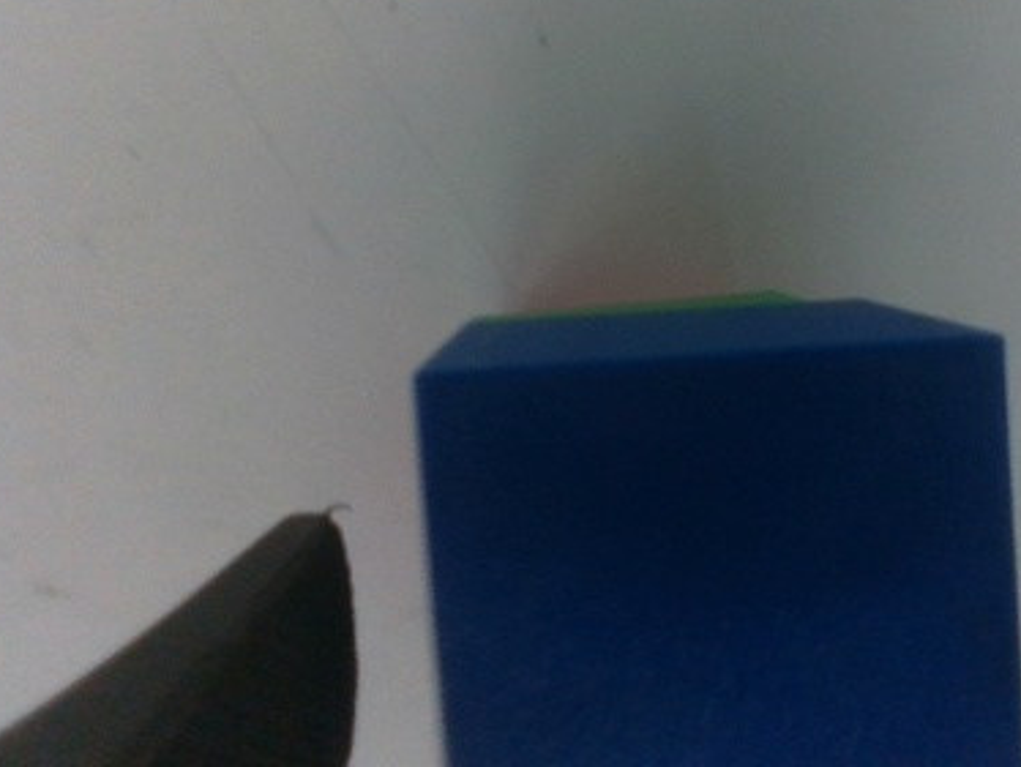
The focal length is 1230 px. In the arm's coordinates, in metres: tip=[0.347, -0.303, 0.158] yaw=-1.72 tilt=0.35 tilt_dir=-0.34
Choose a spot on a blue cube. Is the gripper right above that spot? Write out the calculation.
Blue cube: pixel (716, 536)
Where the gripper would land: (697, 536)
Gap right in the image ≈ 0.002 m
Gap up in the image ≈ 0.000 m
Image right, in the arm's axes = (cos(yaw), sin(yaw)) = (cos(-1.72), sin(-1.72)) = (-0.149, -0.989)
Image up, in the arm's axes = (-sin(yaw), cos(yaw)) = (0.989, -0.149)
Move = gap right × image right + gap up × image up = 0.002 × (-0.149, -0.989) + 0.000 × (0.989, -0.149) = (0.000, -0.002) m
Goal = tip + move = (0.347, -0.303) + (0.000, -0.002) = (0.347, -0.305) m
Distance to move = √(0.000² + (-0.002)²) = 0.002 m
Lined up (within 0.02 m)? 0.002 < 0.02, so yes
